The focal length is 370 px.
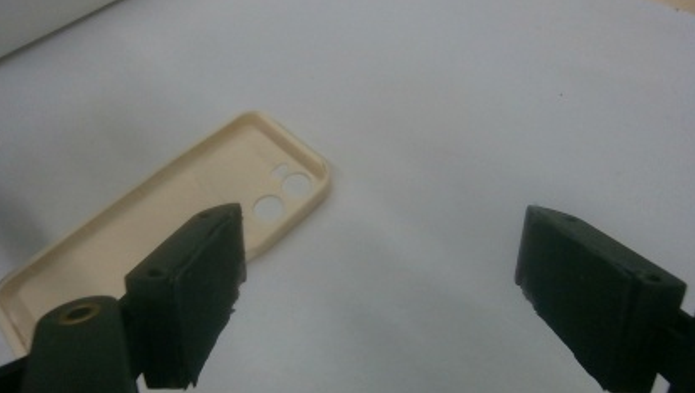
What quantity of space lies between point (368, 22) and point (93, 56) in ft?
0.70

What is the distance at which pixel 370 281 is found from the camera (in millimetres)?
182

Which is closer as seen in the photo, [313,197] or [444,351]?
[444,351]

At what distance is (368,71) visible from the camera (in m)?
0.26

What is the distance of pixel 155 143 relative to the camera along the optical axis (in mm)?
234

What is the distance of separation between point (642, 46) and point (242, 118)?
10.98 inches

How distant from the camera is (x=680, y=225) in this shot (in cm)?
18.6

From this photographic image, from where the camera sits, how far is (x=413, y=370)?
16.0cm

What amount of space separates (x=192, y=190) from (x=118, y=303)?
0.519 feet

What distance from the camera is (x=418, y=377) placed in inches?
6.26

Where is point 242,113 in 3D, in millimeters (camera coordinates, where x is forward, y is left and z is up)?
(237, 68, 54)

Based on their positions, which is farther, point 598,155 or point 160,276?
point 598,155

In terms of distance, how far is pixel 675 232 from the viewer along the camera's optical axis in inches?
7.25

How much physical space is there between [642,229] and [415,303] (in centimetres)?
12.4

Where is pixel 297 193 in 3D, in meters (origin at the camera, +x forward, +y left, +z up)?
(0.209, 0.028, 0.001)

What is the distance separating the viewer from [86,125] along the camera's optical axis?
9.64 inches

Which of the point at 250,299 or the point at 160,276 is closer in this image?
the point at 160,276
